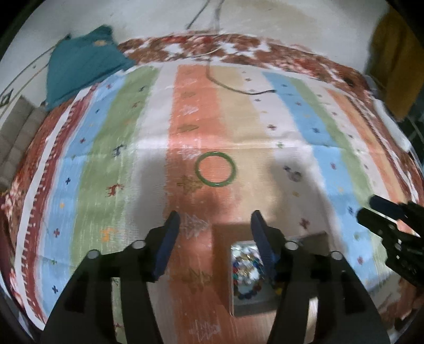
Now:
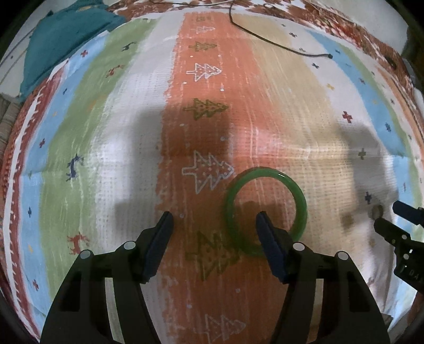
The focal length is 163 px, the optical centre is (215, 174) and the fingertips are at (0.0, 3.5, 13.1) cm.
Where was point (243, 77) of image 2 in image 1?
[208, 112]
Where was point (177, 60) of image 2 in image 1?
[175, 102]
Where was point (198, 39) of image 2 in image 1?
[186, 88]
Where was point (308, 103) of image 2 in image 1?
[244, 123]
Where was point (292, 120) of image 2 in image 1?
[232, 131]
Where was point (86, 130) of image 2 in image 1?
[126, 134]
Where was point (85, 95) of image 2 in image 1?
[118, 117]
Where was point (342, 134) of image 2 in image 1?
[265, 136]
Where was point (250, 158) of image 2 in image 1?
[208, 148]
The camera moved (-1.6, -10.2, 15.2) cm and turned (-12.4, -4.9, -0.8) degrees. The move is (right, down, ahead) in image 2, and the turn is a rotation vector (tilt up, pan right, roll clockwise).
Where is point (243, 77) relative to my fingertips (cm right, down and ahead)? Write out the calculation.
In image 1: (208, 112)
Lens distortion: too large to triangulate
Estimated depth: about 16.9 cm
Right of the camera: about 3.4 cm
Down from the camera: about -11.7 cm
From the fingertips = (right, down, depth) - fingertips = (3.4, -11.7, 16.9) - (0.0, 3.5, 13.1) = (3.4, -15.2, 3.8) cm
Is that point where the fingertips would close? no
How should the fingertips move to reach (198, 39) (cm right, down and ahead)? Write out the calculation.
In image 1: (186, 88)
Lens distortion: too large to triangulate
Estimated depth: about 19.6 cm
Right of the camera: about -2.8 cm
Down from the camera: about -22.1 cm
From the fingertips = (right, down, depth) - fingertips = (-2.8, -22.1, 19.6) - (0.0, 3.5, 13.1) = (-2.8, -25.6, 6.5) cm
Is that point where the fingertips would close? no
